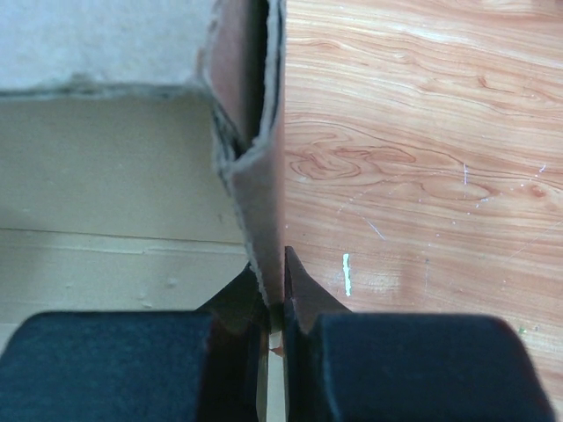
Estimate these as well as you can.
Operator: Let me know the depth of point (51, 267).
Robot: Roughly 8.5 inches.
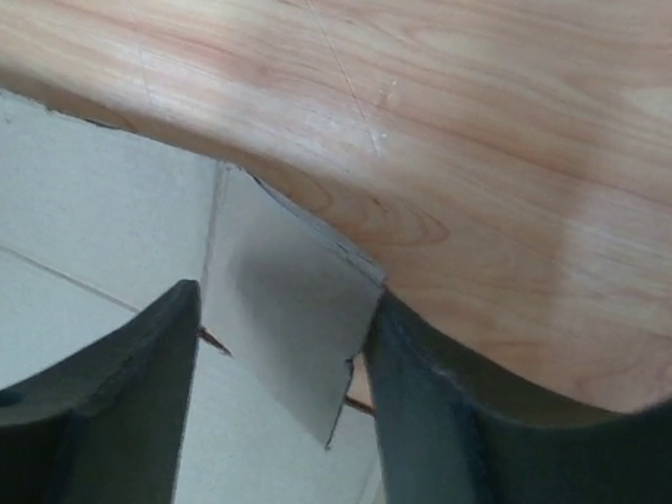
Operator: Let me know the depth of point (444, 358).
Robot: Roughly 3.9 inches.
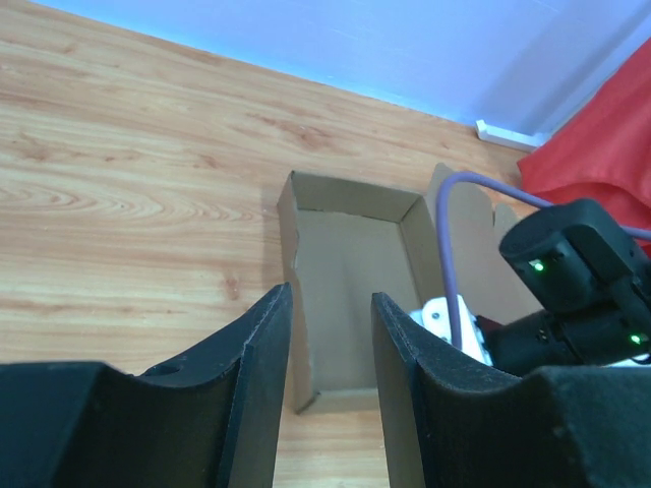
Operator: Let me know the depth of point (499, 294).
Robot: Roughly 22.6 inches.
